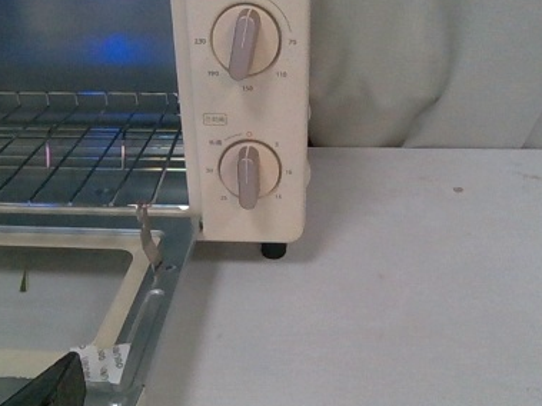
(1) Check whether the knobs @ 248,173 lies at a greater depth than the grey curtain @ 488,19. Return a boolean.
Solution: False
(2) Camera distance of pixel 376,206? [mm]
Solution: Approximately 459 millimeters.
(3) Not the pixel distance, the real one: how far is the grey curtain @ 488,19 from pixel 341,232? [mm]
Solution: Approximately 226 millimeters.
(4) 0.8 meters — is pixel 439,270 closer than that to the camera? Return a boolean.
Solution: True
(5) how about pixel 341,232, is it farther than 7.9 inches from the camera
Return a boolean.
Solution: True
